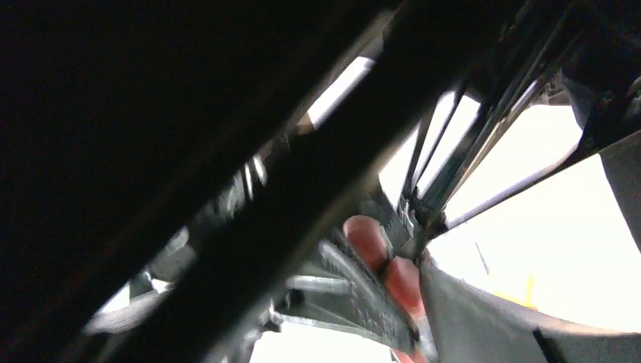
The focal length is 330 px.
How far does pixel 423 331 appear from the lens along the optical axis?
0.14 m

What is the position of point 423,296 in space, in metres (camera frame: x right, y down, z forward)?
(0.041, 0.046, 0.137)

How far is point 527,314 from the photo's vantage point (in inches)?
3.21

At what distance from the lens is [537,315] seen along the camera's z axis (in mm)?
81

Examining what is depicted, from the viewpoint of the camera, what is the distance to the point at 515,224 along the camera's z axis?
20.12 inches

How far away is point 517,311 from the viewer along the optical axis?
0.08m

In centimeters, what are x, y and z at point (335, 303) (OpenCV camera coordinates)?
(0.5, 6.1, 17.0)

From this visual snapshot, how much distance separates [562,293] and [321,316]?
1.215 ft

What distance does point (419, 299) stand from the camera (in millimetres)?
145

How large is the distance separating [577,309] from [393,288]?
35.0 centimetres

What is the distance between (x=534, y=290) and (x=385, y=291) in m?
0.38

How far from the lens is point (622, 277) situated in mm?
347

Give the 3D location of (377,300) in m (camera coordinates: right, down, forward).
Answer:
(0.024, 0.053, 0.152)

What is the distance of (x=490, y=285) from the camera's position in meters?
0.49

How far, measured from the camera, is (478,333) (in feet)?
0.29

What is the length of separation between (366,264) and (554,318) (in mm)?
84
